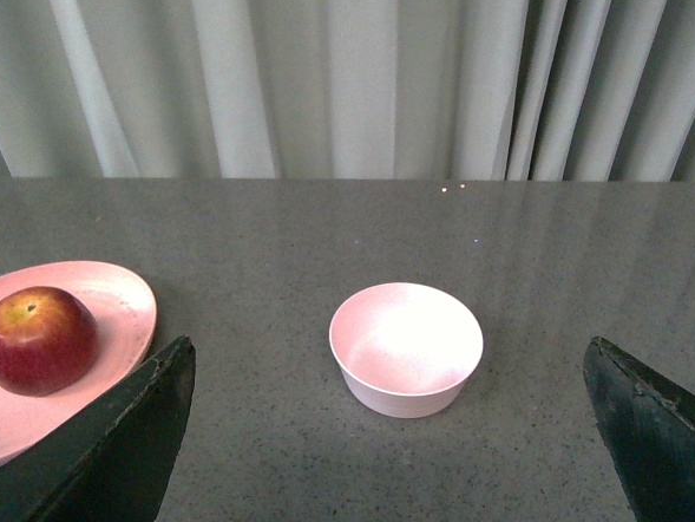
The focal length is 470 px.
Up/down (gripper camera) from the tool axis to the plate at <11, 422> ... Down.
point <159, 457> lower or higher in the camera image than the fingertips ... Lower.
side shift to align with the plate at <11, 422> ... 10.5 inches left.
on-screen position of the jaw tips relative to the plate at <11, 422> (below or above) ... Above.
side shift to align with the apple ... 9.7 inches left.
